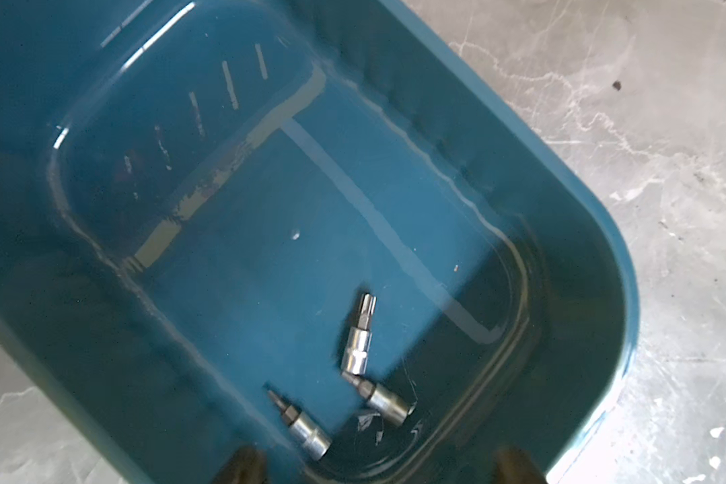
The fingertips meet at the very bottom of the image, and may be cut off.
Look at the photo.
[request] How should I move, left or right, to get my gripper in line with the dark teal storage box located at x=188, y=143?
[reply] left
[request] As viewed from the wrist camera, by how much is the dark teal storage box above or below the gripper's line?
[reply] up 2.2cm
[request] How far ahead of the fingertips, in the direction they point, is the dark teal storage box?
[reply] 14.2cm
